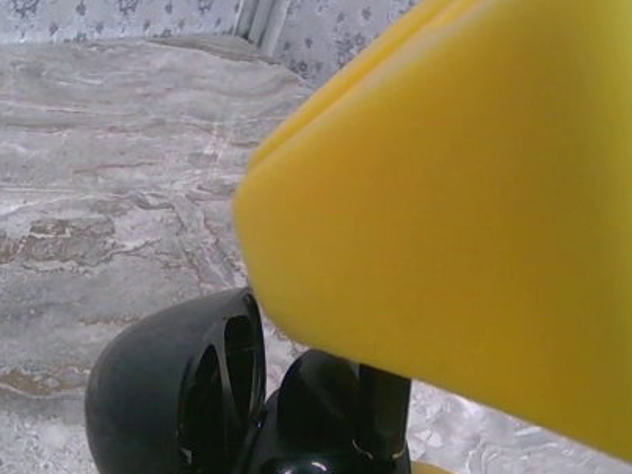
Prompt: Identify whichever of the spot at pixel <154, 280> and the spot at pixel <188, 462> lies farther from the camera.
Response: spot at pixel <154, 280>

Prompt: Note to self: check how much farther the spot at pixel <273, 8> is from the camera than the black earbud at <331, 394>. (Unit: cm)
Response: 70.8

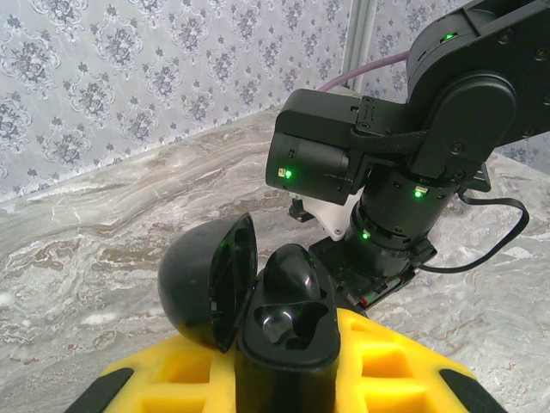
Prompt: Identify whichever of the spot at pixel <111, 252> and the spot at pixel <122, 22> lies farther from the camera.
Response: spot at pixel <122, 22>

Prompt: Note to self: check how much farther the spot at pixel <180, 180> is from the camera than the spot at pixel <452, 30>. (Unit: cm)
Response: 34.7

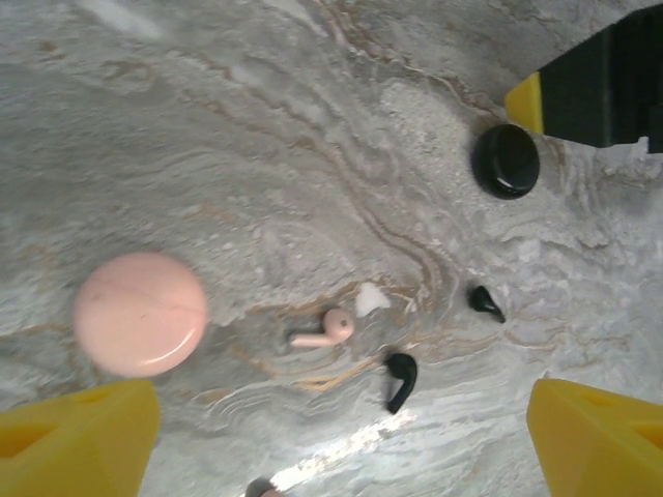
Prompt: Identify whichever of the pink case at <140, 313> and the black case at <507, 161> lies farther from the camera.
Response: black case

